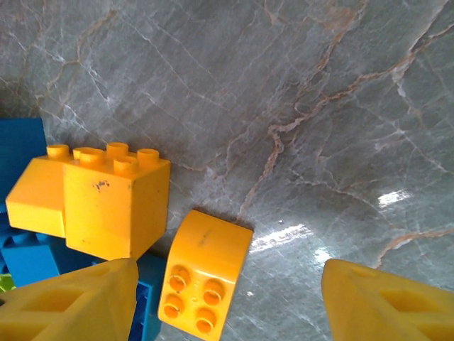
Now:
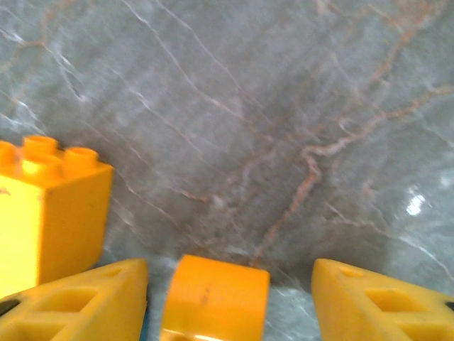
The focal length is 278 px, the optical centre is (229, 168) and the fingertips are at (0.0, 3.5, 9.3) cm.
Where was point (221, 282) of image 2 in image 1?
[214, 234]
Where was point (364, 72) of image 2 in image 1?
[309, 66]
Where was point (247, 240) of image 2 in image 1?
[233, 199]
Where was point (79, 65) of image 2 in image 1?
[104, 75]
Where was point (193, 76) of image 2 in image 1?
[185, 78]
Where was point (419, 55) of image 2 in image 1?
[349, 50]
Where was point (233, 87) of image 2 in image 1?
[213, 84]
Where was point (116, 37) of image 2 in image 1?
[128, 52]
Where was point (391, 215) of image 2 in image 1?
[339, 176]
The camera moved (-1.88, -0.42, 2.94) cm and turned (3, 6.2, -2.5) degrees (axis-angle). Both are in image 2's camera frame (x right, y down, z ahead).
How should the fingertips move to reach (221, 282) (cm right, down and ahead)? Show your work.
Match in image 1: (214, 234)
Lens distortion: small
Without the rotation = (214, 234) rotated by (-3, -6.2, 2.5) degrees = (180, 249)
Shift in x = 180 - 221 = -41 px
Pixels from centre = 180 - 229 = -49 px
Depth = (focal length · move right - pixels from centre · move ahead) / shift = (278 · (-1.88) - (-49) · 2.94) / (-41) = (-522.64 - (-144.06)) / (-41) = -378.58 / (-41) = 9.2 cm
Right of the camera = (x - centre x) · depth / focal length = (221 - 229) · 9.2 / 278 = -0.3 cm
Down from the camera = (y - centre y) · depth / focal length = (282 - 168) · 9.2 / 278 = 3.8 cm
From the fingertips = (right, down, depth) - fingertips = (-0.3, 3.8, 9.2) - (0.0, 3.5, 9.3) = (-0.3, 0.3, -0.1) cm
Would the fingertips close on that exact spot? yes
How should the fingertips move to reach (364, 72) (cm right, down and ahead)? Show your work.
Match in image 1: (309, 66)
Lens distortion: small
Without the rotation = (309, 66) rotated by (-3, -6.2, 2.5) degrees = (280, 87)
Shift in x = 280 - 364 = -84 px
Pixels from centre = 280 - 229 = 51 px
Depth = (focal length · move right - pixels from centre · move ahead) / shift = (278 · (-1.88) - 51 · 2.94) / (-84) = (-522.64 - 149.94) / (-84) = -672.58 / (-84) = 8.0 cm
Right of the camera = (x - centre x) · depth / focal length = (364 - 229) · 8.0 / 278 = 3.9 cm
Down from the camera = (y - centre y) · depth / focal length = (72 - 168) · 8.0 / 278 = -2.8 cm
From the fingertips = (right, down, depth) - fingertips = (3.9, -2.8, 8.0) - (0.0, 3.5, 9.3) = (3.9, -6.3, -1.3) cm
Would the fingertips close on that exact spot? no
